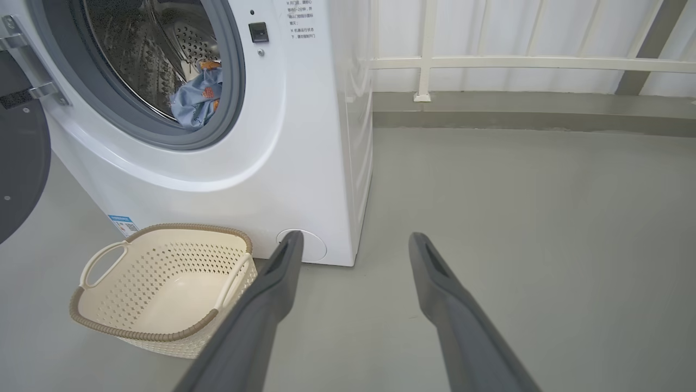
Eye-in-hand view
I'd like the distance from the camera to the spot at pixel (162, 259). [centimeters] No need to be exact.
Roughly 56 cm
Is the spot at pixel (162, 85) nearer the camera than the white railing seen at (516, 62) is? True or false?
True
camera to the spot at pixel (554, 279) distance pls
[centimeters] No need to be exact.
Roughly 52 cm
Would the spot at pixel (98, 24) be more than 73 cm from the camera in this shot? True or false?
False
